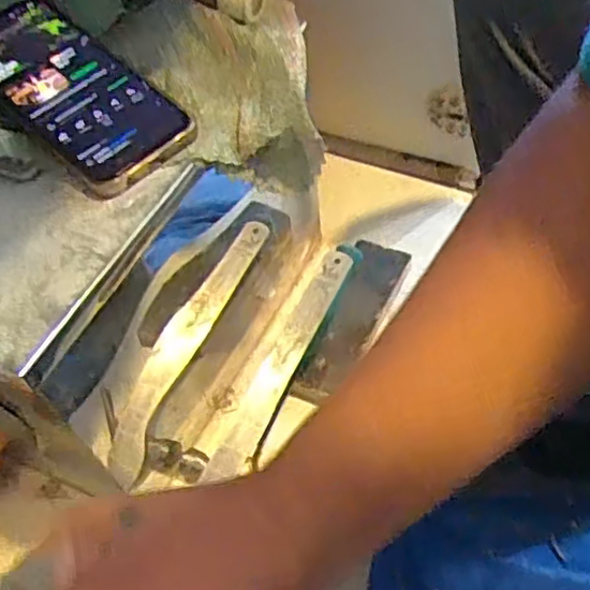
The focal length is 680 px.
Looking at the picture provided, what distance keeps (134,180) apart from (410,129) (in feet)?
1.256

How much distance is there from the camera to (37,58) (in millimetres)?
480

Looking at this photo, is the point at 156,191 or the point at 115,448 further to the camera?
the point at 115,448

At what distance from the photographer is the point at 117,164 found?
0.436 meters

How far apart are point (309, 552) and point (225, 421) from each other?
37.4 cm

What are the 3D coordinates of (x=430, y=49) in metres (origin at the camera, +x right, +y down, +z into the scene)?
(0.125, -0.223, 0.645)

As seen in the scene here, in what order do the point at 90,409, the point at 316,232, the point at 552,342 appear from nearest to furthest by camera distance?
the point at 552,342 → the point at 90,409 → the point at 316,232

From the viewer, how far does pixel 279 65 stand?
474 millimetres

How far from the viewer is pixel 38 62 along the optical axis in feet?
1.568

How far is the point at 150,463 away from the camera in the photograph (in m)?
0.569

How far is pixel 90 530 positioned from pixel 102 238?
0.216m

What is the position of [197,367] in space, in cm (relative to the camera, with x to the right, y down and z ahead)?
(-8.9, 6.7, 62.7)

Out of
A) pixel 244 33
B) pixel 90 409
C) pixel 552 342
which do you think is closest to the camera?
pixel 552 342

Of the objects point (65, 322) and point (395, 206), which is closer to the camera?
point (65, 322)

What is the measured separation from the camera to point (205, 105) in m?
0.467

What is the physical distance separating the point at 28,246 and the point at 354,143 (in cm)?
45.3

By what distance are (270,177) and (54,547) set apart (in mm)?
305

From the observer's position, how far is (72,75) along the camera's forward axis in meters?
0.471

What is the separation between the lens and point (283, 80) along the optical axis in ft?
1.523

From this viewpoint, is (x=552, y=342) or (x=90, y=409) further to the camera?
(x=90, y=409)

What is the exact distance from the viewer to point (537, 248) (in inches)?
10.96

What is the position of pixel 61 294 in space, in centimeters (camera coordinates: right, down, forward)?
(-13.0, 0.0, 38.9)

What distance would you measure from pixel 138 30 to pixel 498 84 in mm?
248
